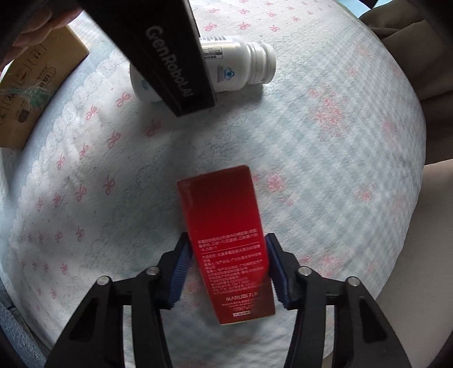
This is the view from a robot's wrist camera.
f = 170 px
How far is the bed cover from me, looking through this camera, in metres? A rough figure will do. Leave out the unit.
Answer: 0.13
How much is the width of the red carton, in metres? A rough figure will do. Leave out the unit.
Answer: 0.04
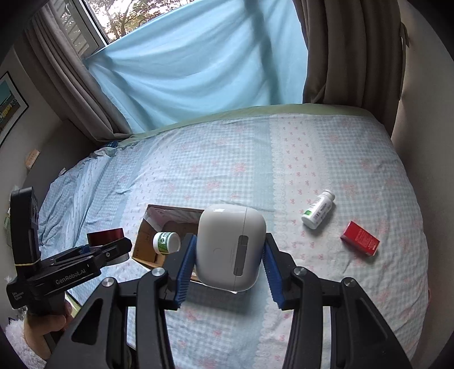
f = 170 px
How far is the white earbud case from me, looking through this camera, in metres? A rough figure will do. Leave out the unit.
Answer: 0.09
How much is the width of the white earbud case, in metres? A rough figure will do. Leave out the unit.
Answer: 0.04
